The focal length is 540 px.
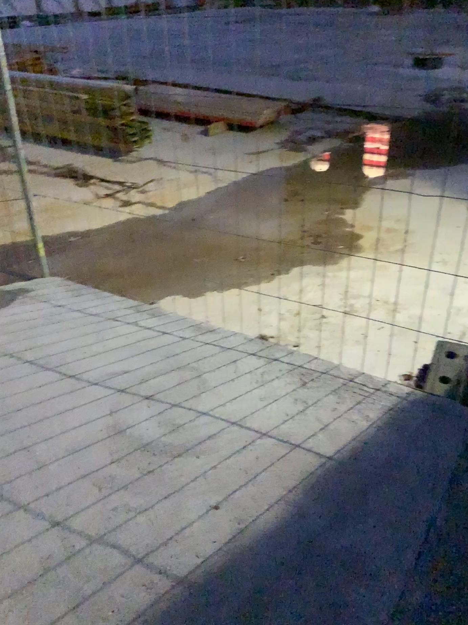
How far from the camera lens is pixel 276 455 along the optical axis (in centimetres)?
194

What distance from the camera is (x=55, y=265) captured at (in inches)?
151

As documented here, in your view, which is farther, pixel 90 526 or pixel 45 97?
pixel 45 97

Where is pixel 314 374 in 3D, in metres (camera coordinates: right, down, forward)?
(0.34, 0.27, 2.32)

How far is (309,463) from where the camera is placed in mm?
1894

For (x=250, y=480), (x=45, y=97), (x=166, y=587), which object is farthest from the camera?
(x=45, y=97)

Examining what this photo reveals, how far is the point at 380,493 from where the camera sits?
5.77 feet

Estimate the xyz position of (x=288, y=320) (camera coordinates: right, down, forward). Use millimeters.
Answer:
(324, 50, 3191)

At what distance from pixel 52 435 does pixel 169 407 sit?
0.46 meters

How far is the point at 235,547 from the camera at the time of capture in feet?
5.33

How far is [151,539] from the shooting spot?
5.46 feet

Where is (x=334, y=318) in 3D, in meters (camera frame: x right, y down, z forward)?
(0.60, 0.04, 3.19)

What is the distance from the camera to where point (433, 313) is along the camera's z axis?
3.21 meters

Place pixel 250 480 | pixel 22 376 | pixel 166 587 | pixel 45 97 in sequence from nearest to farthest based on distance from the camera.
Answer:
pixel 166 587 < pixel 250 480 < pixel 22 376 < pixel 45 97

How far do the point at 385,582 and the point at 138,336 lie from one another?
159 cm

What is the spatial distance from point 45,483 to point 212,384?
76cm

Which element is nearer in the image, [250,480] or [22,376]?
[250,480]

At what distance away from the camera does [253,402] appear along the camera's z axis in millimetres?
2192

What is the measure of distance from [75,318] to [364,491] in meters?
1.77

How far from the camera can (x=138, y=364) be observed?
247cm

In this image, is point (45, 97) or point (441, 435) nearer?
point (441, 435)

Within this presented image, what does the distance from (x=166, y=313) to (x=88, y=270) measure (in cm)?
114

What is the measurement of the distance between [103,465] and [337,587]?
2.95 feet
